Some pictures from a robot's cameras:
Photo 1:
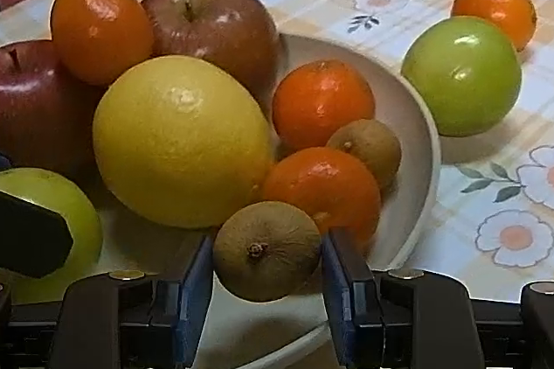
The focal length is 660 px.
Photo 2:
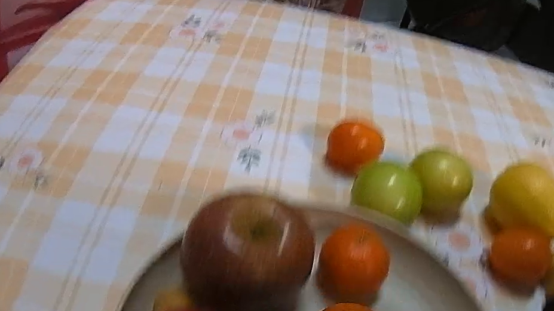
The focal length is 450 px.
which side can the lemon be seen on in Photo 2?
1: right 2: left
1
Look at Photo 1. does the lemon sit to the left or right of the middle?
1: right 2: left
2
